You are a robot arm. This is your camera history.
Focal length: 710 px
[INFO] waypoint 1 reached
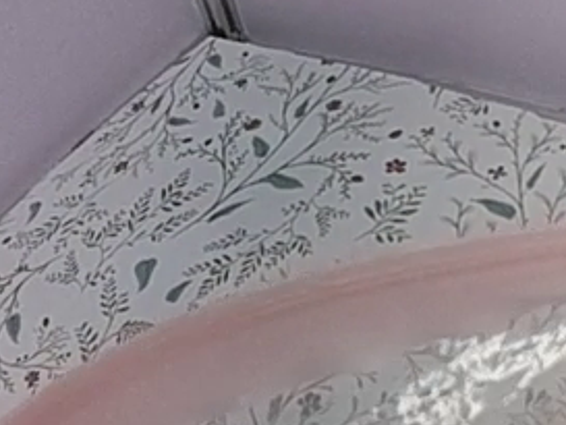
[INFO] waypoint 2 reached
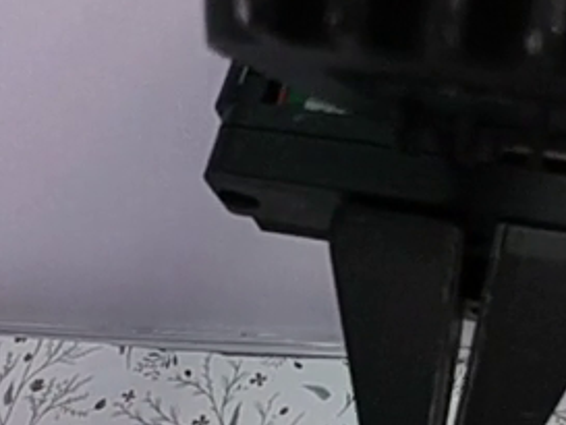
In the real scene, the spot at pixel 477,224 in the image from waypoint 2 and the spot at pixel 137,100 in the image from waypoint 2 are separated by 19.3 inches, point to point.
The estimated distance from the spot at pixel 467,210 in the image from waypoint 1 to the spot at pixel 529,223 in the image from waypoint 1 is 1.8 inches.
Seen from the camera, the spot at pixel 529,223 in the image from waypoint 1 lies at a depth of 18.3 inches.
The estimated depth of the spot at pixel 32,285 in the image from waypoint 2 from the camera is 27.7 inches.
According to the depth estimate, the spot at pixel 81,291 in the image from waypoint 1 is 21.3 inches from the camera.
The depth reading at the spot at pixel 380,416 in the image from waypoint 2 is 4.1 inches.
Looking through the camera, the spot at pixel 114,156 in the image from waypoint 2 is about 23.4 inches away.
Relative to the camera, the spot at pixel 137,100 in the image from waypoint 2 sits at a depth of 22.1 inches.
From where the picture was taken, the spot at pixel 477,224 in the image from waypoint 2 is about 4.0 inches away.
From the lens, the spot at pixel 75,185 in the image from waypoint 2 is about 24.5 inches away.
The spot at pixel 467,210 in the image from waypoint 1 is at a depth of 19.2 inches.
